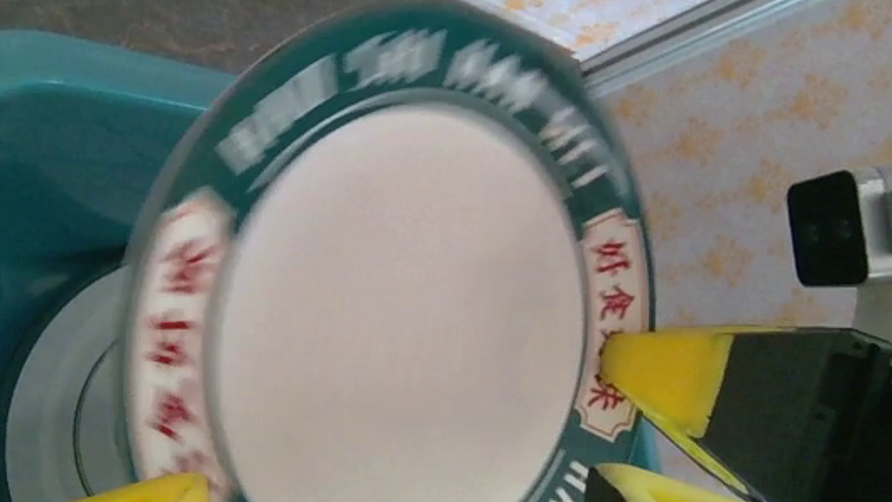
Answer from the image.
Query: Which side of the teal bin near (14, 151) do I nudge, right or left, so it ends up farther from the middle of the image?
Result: Right.
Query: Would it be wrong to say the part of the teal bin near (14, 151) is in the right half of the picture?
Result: Yes.
